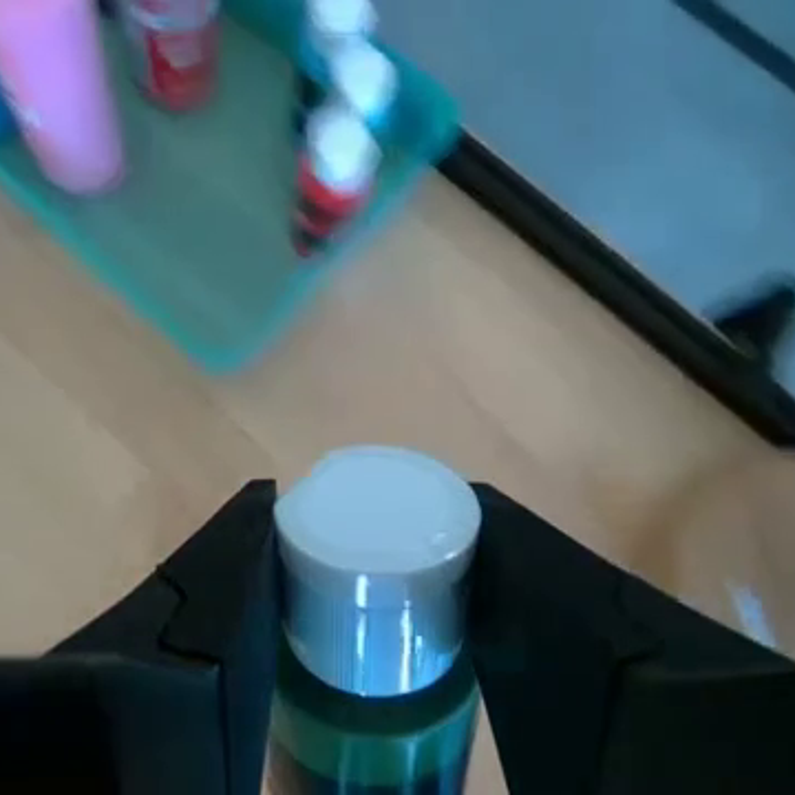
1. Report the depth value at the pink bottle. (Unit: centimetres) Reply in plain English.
That's 28 cm.
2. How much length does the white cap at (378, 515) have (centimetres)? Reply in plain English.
Maybe 3 cm.
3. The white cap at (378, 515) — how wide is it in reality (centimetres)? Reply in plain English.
That'd be about 2 cm.
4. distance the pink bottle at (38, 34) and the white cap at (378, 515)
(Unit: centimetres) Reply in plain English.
27 cm or so.
